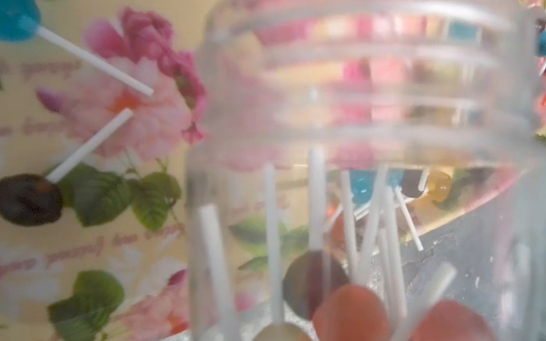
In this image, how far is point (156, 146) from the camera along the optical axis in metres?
0.127

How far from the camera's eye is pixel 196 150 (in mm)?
131

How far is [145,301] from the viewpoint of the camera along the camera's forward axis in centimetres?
12.8

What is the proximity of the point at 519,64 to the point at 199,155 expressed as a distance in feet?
0.573

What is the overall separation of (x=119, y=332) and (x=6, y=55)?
8.1 cm

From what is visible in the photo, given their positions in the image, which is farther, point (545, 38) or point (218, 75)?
point (545, 38)

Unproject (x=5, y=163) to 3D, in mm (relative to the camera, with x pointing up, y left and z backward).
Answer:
(1, 70, -117)

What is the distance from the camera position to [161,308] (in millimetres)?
129

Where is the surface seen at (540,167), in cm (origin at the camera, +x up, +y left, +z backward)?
(0.4, -16.7, -18.6)

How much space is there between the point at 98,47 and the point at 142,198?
4.3 centimetres

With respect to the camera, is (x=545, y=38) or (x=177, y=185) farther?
(x=545, y=38)

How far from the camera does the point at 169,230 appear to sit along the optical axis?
0.423 feet

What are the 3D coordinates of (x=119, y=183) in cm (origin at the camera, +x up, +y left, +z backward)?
(-0.5, 4.6, -12.5)

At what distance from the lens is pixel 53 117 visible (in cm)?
12.0

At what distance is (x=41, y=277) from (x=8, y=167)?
0.031 m

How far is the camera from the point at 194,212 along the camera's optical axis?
0.433ft

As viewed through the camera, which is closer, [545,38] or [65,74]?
[65,74]

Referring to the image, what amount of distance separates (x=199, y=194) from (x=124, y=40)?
0.049 m

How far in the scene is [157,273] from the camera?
0.421ft

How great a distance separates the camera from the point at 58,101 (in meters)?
0.120

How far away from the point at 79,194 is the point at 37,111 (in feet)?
0.077
